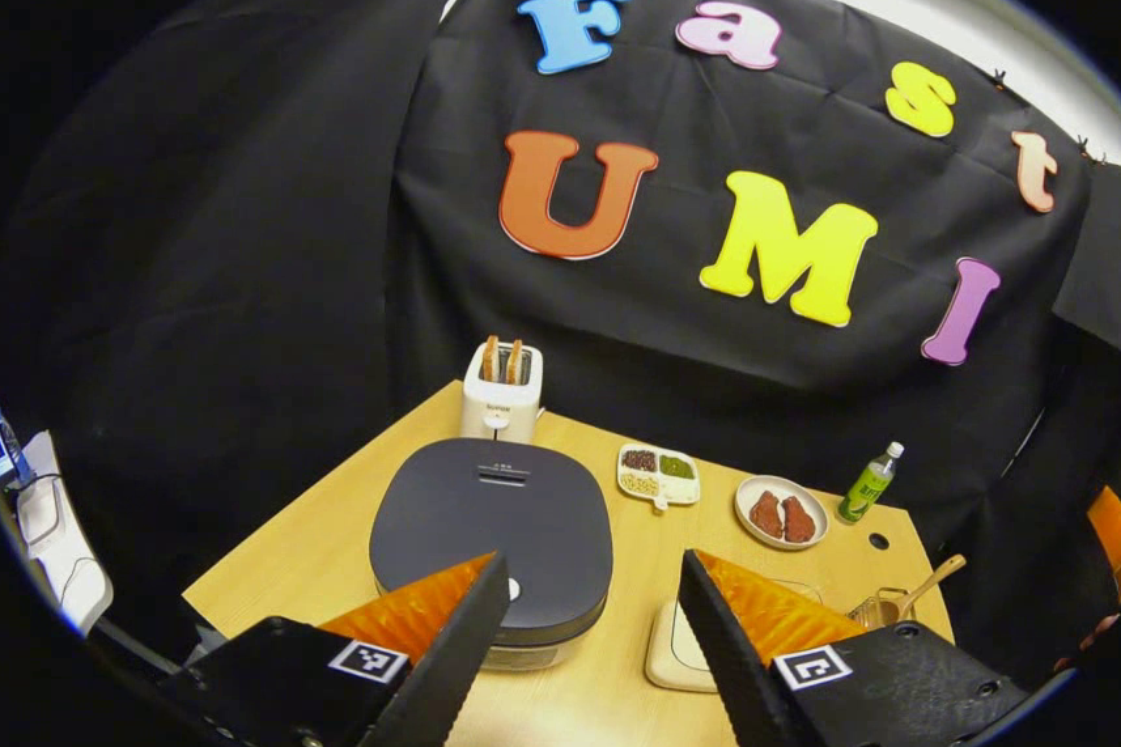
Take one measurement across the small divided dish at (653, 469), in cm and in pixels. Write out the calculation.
Actual size ≈ 14.9 cm
Opposite edges: (616, 468), (700, 488)
Apparent size = sqrt((700 - 616)^2 + (488 - 468)^2) = 86 px
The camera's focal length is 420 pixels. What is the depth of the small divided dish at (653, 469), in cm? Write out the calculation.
Distance from the camera = focal length * actual size / apparent size = 420 * 14.9 / 86 = 72.8 cm
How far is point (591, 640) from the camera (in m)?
0.371
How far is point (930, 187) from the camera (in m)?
0.588
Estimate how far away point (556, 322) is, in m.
0.826
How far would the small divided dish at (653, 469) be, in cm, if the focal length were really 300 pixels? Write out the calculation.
Distance from the camera = focal length * actual size / apparent size = 300 * 14.9 / 86 = 52.0 cm
